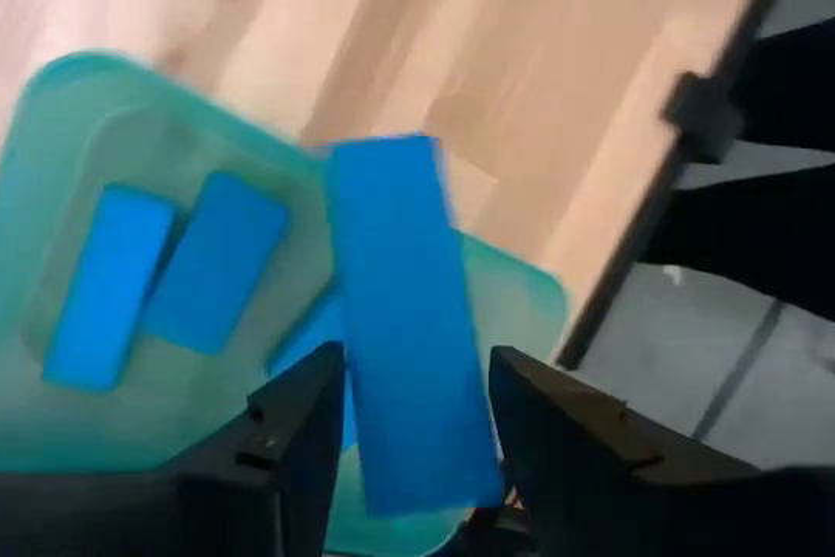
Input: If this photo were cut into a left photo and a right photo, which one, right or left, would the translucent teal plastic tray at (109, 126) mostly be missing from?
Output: right
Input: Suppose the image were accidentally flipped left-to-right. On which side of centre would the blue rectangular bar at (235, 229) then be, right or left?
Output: right
